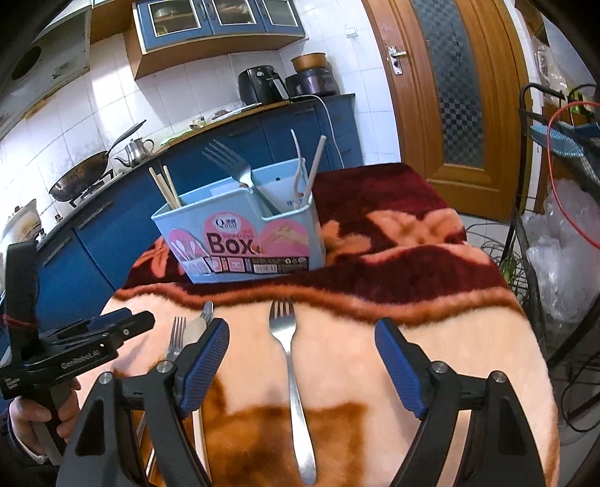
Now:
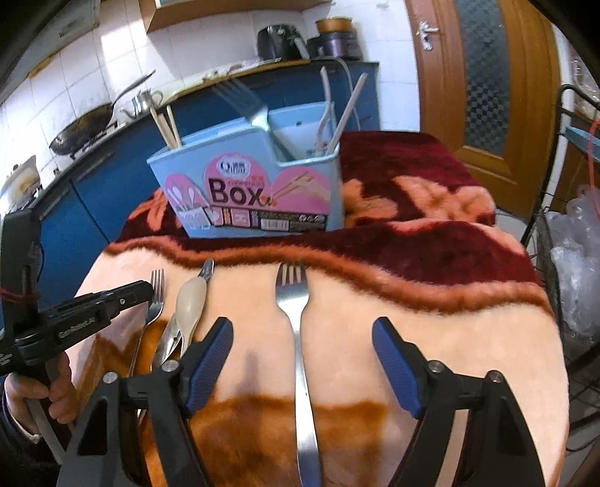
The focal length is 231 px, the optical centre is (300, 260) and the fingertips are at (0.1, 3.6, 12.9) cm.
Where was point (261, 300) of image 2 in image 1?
[258, 332]
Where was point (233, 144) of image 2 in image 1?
[224, 204]
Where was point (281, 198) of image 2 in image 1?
[268, 246]
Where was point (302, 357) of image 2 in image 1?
[293, 374]
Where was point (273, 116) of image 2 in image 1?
[255, 174]
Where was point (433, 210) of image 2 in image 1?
[403, 238]
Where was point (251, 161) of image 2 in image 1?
[241, 217]
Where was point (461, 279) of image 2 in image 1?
[426, 296]
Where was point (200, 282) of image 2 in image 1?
[201, 322]
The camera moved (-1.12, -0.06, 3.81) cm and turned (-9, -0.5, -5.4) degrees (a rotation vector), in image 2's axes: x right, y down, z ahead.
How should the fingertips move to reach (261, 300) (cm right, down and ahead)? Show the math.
Match in image 1: (258, 332)
Lens distortion: too large to triangulate
Depth by eye ~ 16.7 cm
Right of the camera = (x - centre x) * depth / focal length = (261 - 300) * 16.7 / 231 = -2.8 cm
Down from the camera = (y - centre y) * depth / focal length = (300 - 260) * 16.7 / 231 = 2.9 cm
From the fingertips = (right, down, depth) - fingertips = (-2.8, 2.9, 16.7) - (0.1, 3.6, 12.9) = (-2.9, -0.7, 3.8) cm
Between the fingers? no
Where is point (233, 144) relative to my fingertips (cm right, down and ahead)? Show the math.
Match in image 1: (224, 204)
Lens distortion: too large to triangulate
Depth by eye ~ 15.7 cm
Right of the camera ~ -5.2 cm
Down from the camera ~ -9.0 cm
From the fingertips = (right, down, depth) - fingertips = (-5.2, -9.0, 15.7) - (0.1, 3.6, 12.9) = (-5.3, -12.6, 2.8) cm
Between the fingers? no
